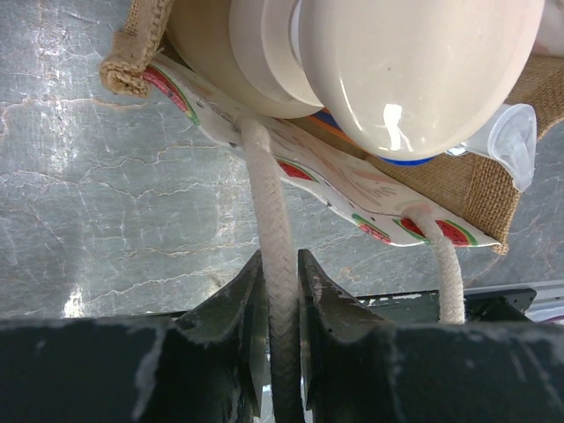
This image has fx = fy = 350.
Nearer to camera: the surface at x=500, y=225, or the surface at x=3, y=249?
Answer: The surface at x=500, y=225 is in front.
Estimate the distance from the camera to the surface at x=198, y=189.
Answer: 27.3 cm or so.
In this picture, how far from the camera is the surface at x=127, y=204?
Answer: Estimated at 25.8 cm.
Quick one: depth of the surface at x=205, y=153?
Answer: Somewhere near 26.3 cm.
From the camera, how far is the surface at x=455, y=105?
Answer: Around 6.6 cm.
Please verify whether the lens is less than 8 cm from the surface at x=450, y=13.
Answer: Yes
